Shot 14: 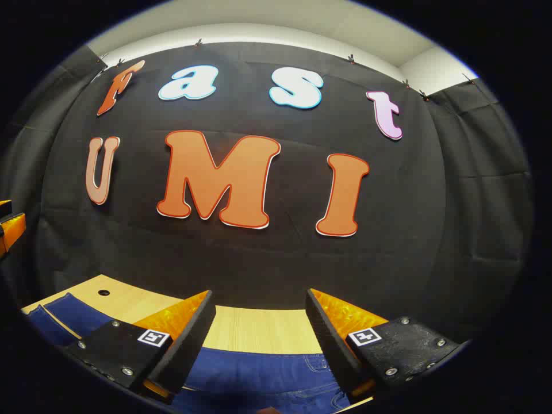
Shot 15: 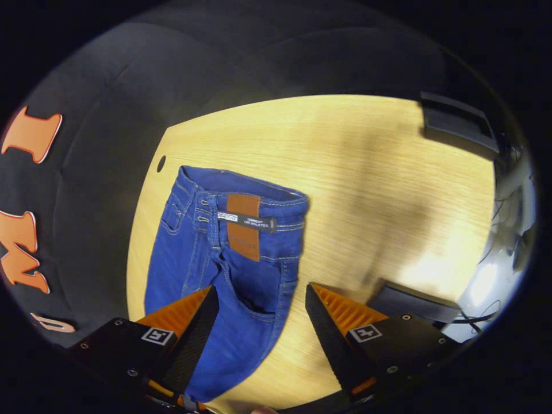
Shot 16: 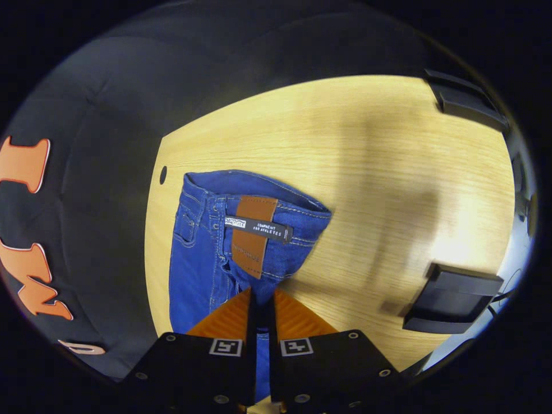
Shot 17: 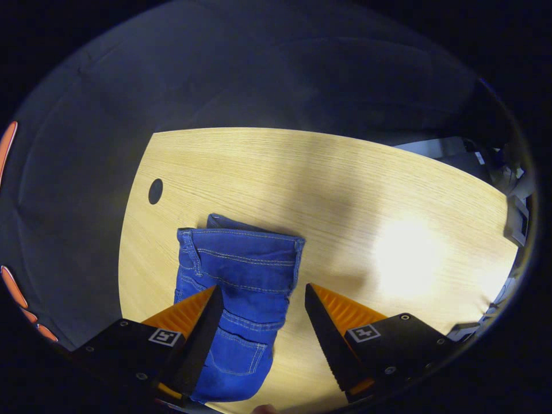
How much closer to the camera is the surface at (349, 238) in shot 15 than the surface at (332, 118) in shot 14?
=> 37.4 cm
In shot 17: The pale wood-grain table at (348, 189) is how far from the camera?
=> 16.6 cm
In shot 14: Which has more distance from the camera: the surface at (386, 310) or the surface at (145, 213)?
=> the surface at (386, 310)
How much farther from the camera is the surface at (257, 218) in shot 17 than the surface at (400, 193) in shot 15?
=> 8.2 cm
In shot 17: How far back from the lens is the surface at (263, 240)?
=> 16.6 cm
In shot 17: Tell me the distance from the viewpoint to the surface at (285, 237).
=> 16.5 cm
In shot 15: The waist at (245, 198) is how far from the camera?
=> 14.4 cm
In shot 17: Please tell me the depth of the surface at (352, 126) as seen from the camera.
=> 65.4 cm
